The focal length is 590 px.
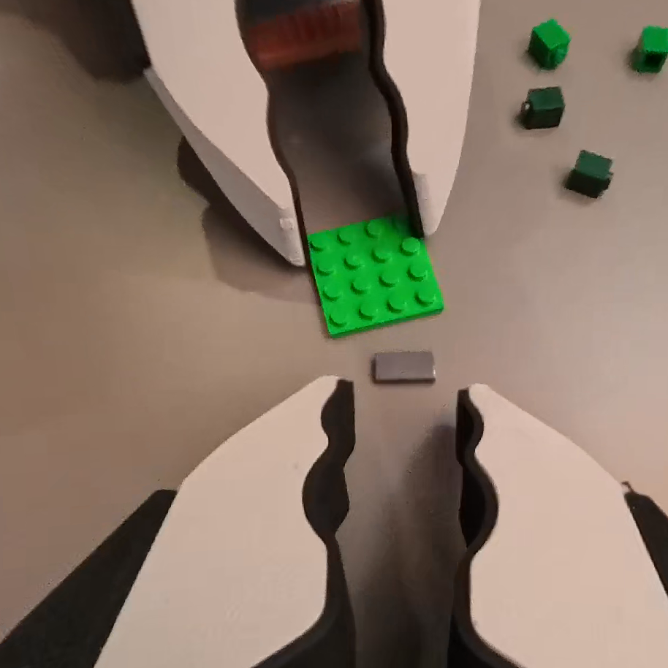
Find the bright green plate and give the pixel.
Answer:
(376,279)

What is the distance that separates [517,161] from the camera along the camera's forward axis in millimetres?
185

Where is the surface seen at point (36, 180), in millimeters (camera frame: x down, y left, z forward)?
(-42, 86, 199)

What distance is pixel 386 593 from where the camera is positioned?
13.2 centimetres

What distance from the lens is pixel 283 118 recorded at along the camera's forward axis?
201 mm

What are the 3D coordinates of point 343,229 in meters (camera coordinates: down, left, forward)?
(-0.027, -0.005, 0.175)

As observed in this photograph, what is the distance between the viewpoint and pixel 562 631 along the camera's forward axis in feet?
0.21

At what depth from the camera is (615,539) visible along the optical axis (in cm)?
7.7

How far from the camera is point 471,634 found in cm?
6.4

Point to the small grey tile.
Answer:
[405, 366]

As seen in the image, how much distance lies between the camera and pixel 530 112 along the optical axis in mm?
185

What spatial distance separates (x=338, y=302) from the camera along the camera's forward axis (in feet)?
0.55
